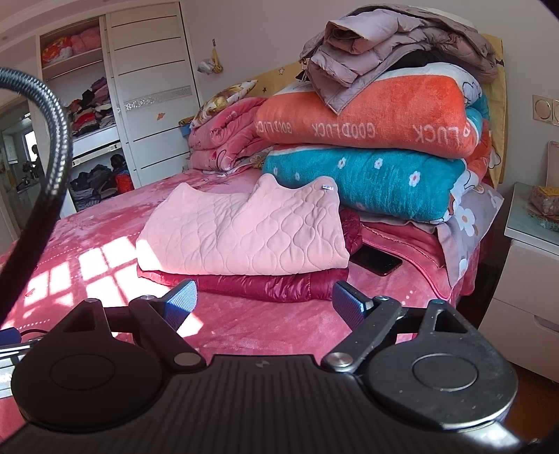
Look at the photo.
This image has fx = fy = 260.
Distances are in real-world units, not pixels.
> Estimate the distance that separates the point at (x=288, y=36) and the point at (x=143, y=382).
Looks like 152.8 centimeters.
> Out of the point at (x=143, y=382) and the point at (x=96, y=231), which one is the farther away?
The point at (x=96, y=231).
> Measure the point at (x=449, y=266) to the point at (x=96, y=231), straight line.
roughly 114.5 centimeters
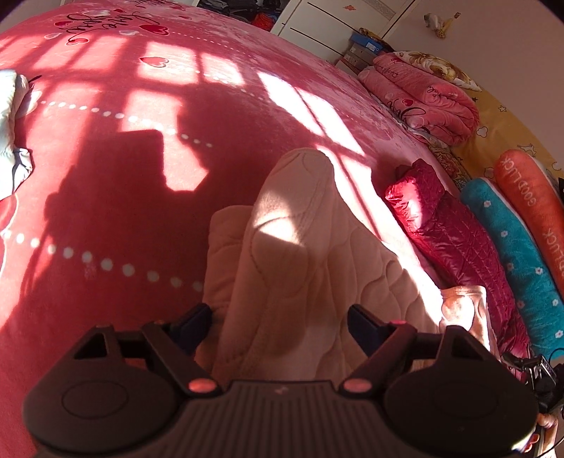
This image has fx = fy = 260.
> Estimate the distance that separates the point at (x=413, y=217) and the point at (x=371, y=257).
Looks like 23.6 centimeters.
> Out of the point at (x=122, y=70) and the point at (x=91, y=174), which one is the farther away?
The point at (x=122, y=70).
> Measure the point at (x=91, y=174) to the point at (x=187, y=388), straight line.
roughly 19.1 centimeters
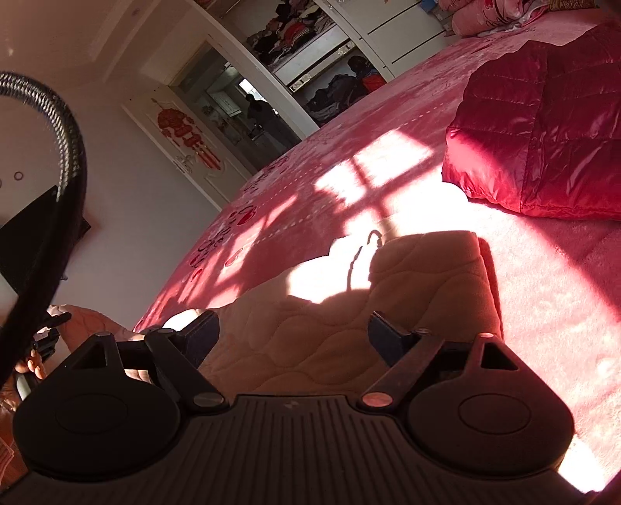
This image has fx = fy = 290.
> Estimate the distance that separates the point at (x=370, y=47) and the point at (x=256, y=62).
Looks like 87.0 centimeters.
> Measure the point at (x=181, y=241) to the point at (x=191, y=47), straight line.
roughly 196.1 centimeters
